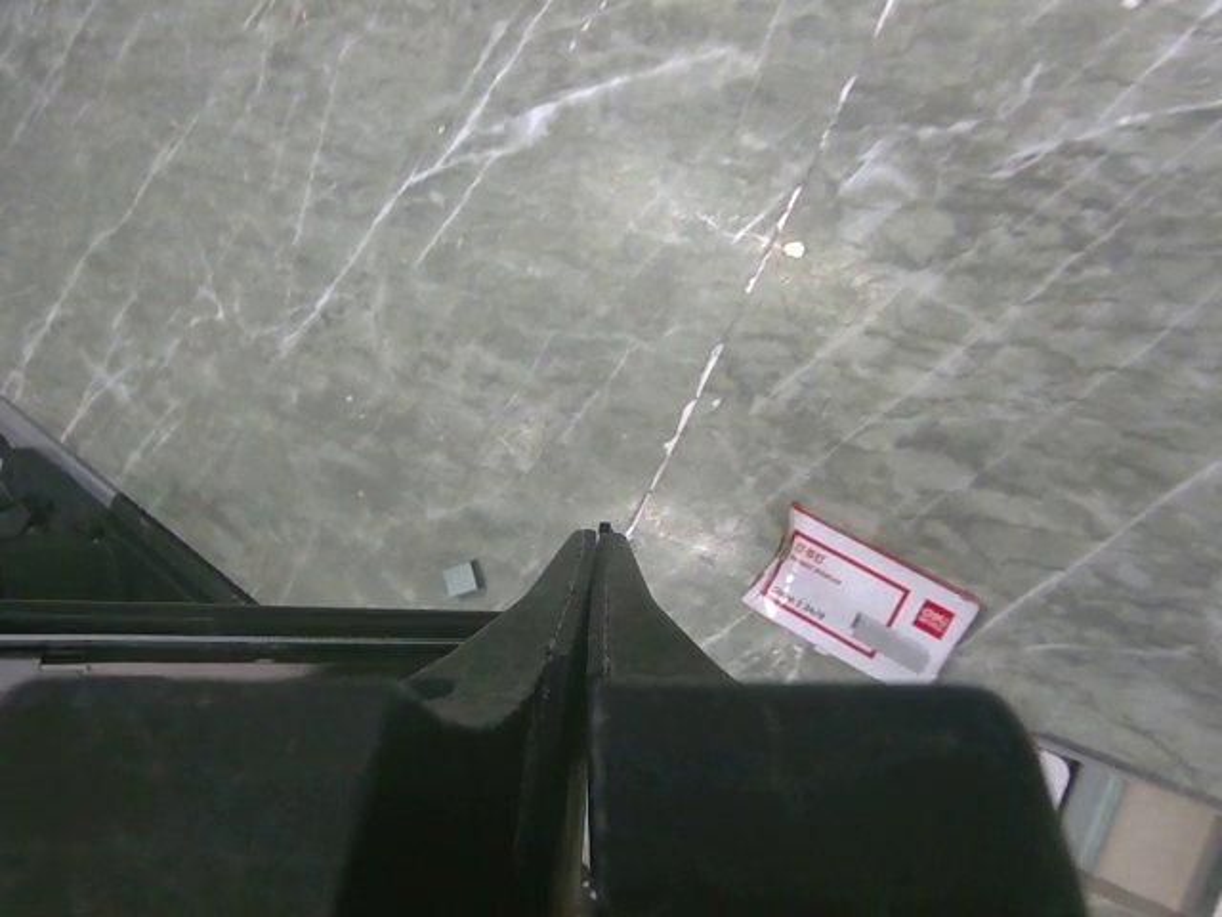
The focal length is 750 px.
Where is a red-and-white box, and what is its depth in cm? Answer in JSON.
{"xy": [875, 612], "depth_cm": 24.9}
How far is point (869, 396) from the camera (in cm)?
25.9
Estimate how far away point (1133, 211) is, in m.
0.23
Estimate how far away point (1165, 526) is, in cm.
22.7
